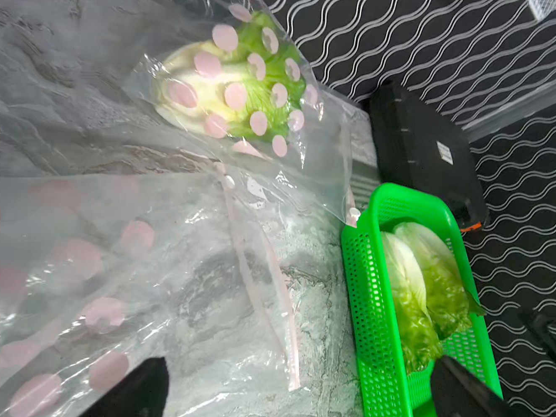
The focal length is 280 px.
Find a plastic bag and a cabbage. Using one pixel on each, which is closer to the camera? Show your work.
Plastic bag: pixel (223, 77), depth: about 28.6 cm
Cabbage: pixel (421, 341), depth: about 35.4 cm
Depths: 28.6 < 35.4
Closer to the camera: plastic bag
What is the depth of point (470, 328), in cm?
45.6
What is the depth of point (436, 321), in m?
0.42
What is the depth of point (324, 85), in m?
0.58
